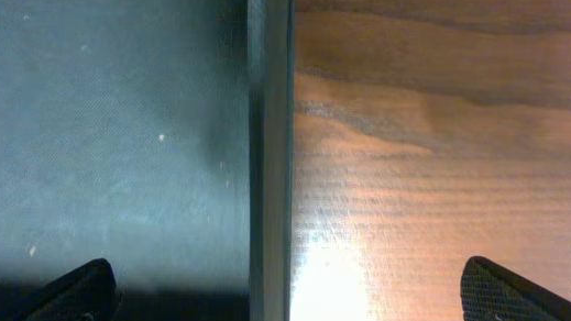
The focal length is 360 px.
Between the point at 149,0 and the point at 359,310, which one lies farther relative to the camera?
the point at 359,310

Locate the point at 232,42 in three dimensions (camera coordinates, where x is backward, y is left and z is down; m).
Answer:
(-0.134, 0.020, -0.045)

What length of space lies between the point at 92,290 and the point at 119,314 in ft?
0.288

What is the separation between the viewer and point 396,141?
0.465 feet

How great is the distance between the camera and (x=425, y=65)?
0.135m

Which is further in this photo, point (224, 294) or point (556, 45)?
point (224, 294)

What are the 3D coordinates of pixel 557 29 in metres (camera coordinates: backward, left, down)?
(-0.130, -0.100, -0.048)

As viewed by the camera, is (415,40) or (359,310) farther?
(359,310)

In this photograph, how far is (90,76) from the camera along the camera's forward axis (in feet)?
0.458

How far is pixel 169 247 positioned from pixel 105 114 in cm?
6.2

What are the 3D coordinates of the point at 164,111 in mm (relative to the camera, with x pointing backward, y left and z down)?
(-142, 48, -20)

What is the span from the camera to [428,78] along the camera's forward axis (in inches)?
5.35

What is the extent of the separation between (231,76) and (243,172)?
0.038 m

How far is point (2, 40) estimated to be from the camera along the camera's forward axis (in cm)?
13.8

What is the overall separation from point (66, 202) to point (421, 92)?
0.155 m

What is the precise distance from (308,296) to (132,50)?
0.413 ft

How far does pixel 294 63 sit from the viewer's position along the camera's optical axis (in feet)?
0.447

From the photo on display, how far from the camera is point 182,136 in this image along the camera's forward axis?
0.144 meters

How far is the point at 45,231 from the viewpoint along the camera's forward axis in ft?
0.512

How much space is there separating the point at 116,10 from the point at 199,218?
88 millimetres

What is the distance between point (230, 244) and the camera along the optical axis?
0.154 m
